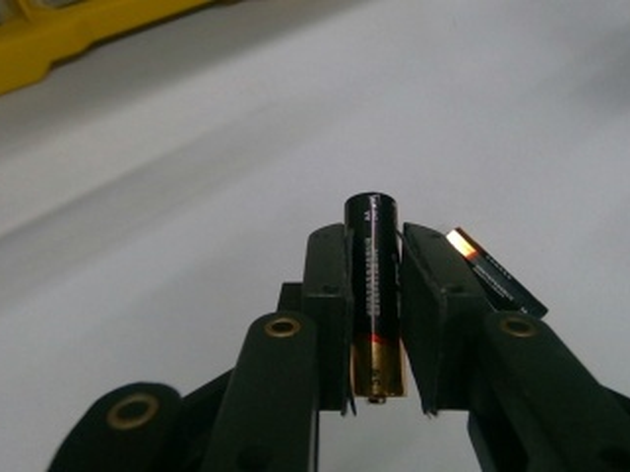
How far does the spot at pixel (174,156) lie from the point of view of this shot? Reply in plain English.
Depth: 20.7 centimeters.

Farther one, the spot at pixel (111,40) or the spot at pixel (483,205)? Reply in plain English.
The spot at pixel (111,40) sits farther back.

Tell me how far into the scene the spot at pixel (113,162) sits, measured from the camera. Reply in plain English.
That's 20.3 centimeters.

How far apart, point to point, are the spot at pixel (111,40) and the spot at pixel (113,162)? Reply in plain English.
~9.2 centimeters

